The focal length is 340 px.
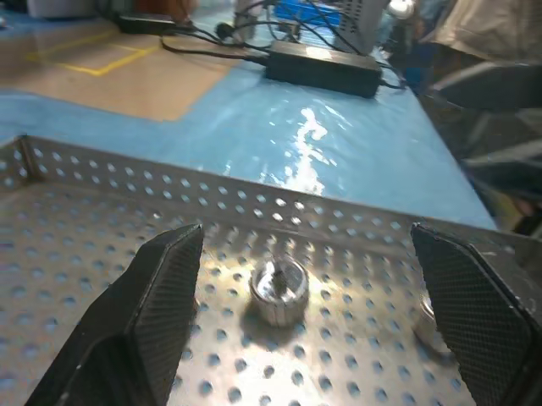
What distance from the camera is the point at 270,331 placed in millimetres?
185

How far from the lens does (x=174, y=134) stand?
35.9 centimetres

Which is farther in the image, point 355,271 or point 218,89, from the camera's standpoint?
point 218,89

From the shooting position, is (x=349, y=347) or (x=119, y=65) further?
(x=119, y=65)

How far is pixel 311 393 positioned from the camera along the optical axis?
0.529ft

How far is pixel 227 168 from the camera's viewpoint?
0.317 metres

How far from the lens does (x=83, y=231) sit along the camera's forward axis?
225 millimetres

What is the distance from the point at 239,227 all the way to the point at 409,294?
0.418ft

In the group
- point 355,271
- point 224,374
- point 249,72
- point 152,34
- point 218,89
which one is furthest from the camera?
point 152,34

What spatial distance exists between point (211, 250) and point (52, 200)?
12.8cm

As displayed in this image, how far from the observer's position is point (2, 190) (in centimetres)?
23.9

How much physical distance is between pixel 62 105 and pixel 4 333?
0.296m

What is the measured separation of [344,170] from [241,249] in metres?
0.167

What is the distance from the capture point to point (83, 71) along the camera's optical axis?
47.1 centimetres

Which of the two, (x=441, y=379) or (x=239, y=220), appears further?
(x=239, y=220)

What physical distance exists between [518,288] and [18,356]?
7.83 inches

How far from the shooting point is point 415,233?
0.336 ft

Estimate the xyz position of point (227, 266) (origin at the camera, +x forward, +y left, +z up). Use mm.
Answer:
(220, 28, -42)

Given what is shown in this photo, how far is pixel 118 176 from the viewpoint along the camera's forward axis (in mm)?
260

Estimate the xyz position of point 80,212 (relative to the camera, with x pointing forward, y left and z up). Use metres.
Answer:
(0.239, 0.137, -0.007)

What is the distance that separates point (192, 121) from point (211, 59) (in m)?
0.302

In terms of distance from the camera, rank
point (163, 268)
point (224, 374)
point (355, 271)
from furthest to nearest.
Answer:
1. point (355, 271)
2. point (224, 374)
3. point (163, 268)

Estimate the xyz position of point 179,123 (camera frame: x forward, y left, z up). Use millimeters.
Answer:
(384, 105, 94)
